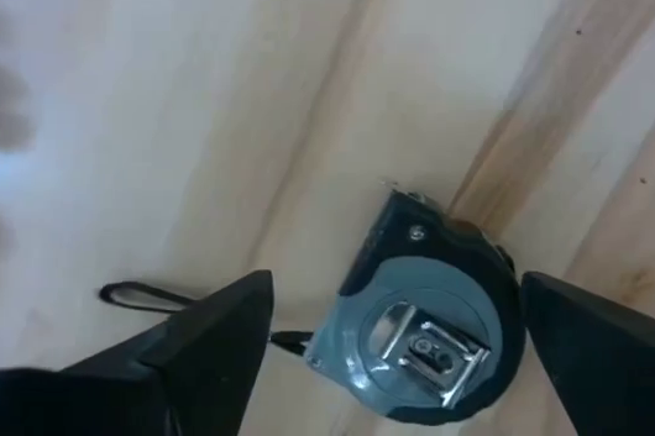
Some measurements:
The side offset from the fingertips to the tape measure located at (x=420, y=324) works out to 0.7cm to the right.
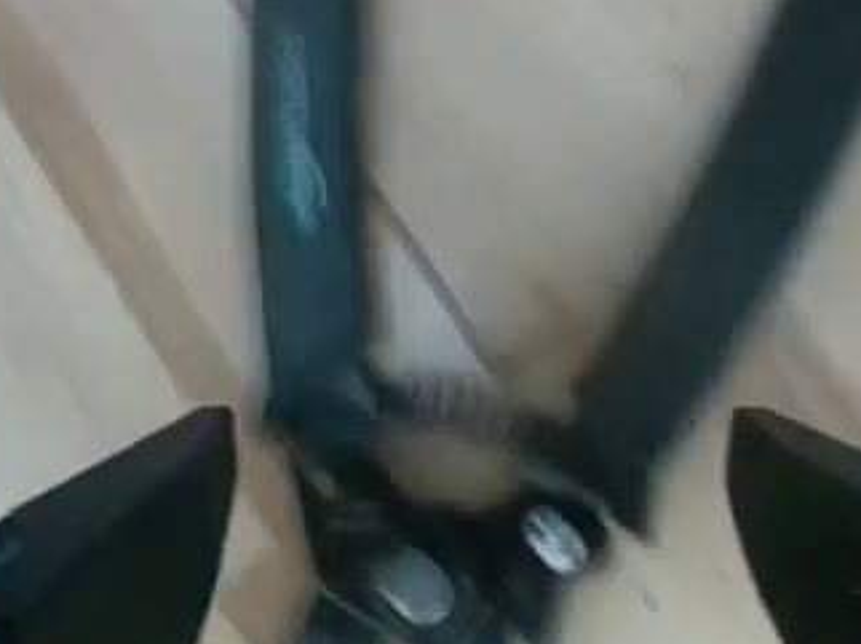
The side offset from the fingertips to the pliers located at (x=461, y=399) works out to 0.6cm to the left.
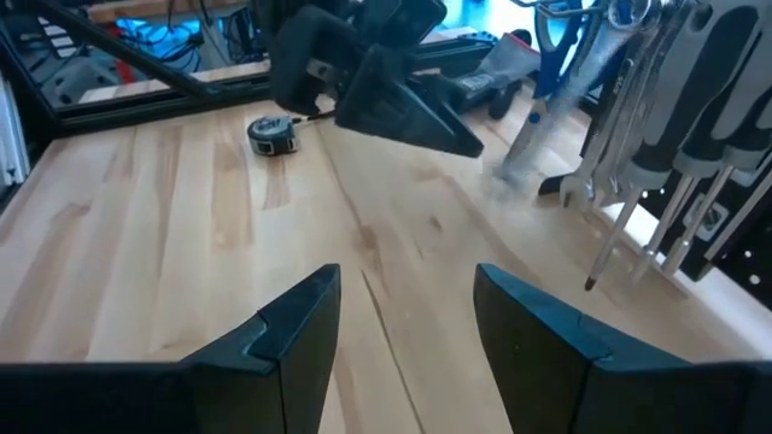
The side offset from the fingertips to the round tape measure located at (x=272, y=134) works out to 14.9cm to the left.
